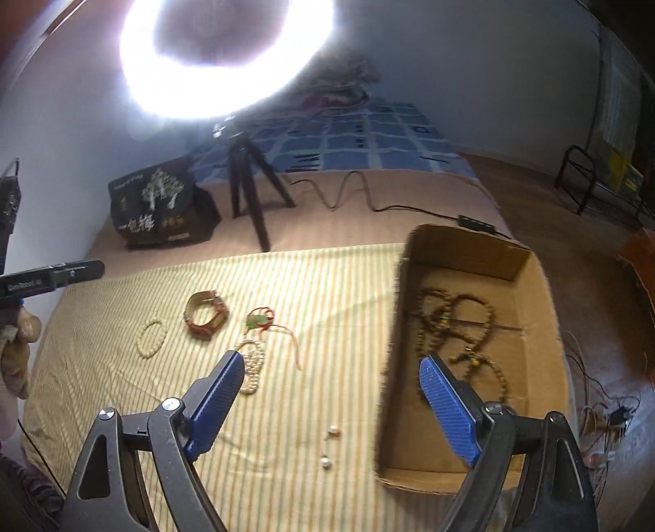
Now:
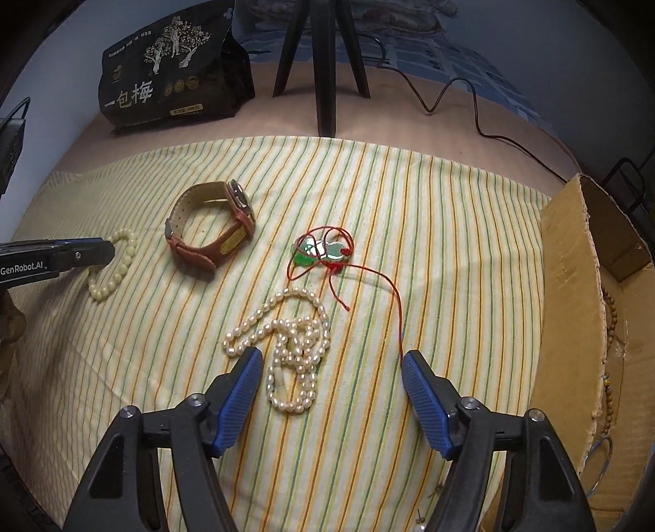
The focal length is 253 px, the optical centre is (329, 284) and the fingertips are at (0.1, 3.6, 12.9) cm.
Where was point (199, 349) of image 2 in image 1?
[206, 371]
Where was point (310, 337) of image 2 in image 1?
[254, 358]
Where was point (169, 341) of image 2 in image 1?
[191, 370]
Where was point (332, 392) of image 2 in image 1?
[265, 381]
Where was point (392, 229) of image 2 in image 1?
[294, 302]
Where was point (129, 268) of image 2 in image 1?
[165, 339]
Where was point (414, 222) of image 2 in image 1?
[307, 294]
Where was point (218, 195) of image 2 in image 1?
[208, 297]
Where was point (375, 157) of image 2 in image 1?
[289, 260]
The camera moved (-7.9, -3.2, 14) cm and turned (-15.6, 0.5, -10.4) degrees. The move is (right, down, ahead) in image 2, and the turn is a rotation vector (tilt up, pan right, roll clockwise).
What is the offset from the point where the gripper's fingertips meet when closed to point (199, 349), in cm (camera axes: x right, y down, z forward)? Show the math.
Same point in image 1: (206, 371)
Lens distortion: too large to triangulate
Estimated depth ≈ 11.9 cm
Right of the camera ≈ -7.0 cm
Down from the camera ≈ 3.5 cm
Offset = (right, down, depth) − fingertips = (-7.0, 3.5, 11.9) − (0.1, 3.6, 12.9) = (-7.1, -0.1, -1.0) cm
Is that point where the fingertips would close? no
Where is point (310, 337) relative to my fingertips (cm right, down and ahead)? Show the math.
Same point in image 1: (254, 358)
Lens distortion: too large to triangulate
Estimated depth ≈ 12.4 cm
Right of the camera = (x − centre x) × depth ÷ focal length = (310 − 329) × 12.4 ÷ 253 = -0.9 cm
Down from the camera = (y − centre y) × depth ÷ focal length = (337 − 284) × 12.4 ÷ 253 = 2.6 cm
Offset = (right, down, depth) − fingertips = (-0.9, 2.6, 12.4) − (0.1, 3.6, 12.9) = (-1.0, -1.0, -0.5) cm
Is that point where the fingertips would close? maybe
